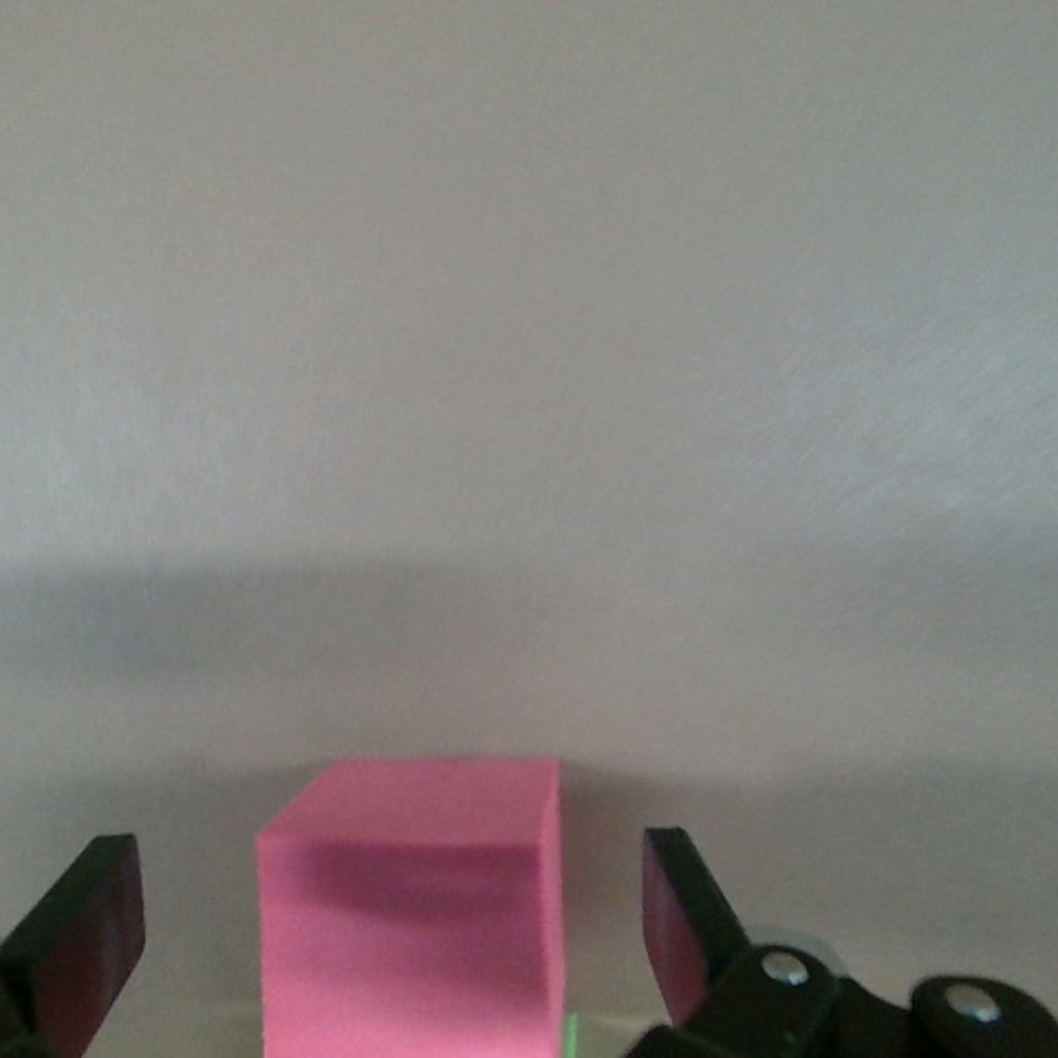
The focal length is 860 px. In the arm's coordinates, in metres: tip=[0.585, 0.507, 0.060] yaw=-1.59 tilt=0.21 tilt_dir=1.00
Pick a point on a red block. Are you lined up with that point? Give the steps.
Red block: at (413, 904)
Spot straight below the gripper: (402, 829)
Error right in the image ≈ 0.003 m
Error up in the image ≈ -0.014 m
Image right, in the arm's axes = (cos(yaw), sin(yaw)) = (cos(-1.59), sin(-1.59)) = (-0.019, -1.000)
Image up, in the arm's axes = (-sin(yaw), cos(yaw)) = (1.000, -0.019)
Move = error right × image right + error up × image up = 0.003 × (-0.019, -1.000) + (-0.014) × (1.000, -0.019) = (-0.014, -0.003) m
Goal = tip + move = (0.585, 0.507) + (-0.014, -0.003) = (0.571, 0.504) m
Distance to move = √((-0.014)² + (-0.003)²) = 0.014 m
Lined up (within 0.02 m)? 0.014 < 0.02, so yes
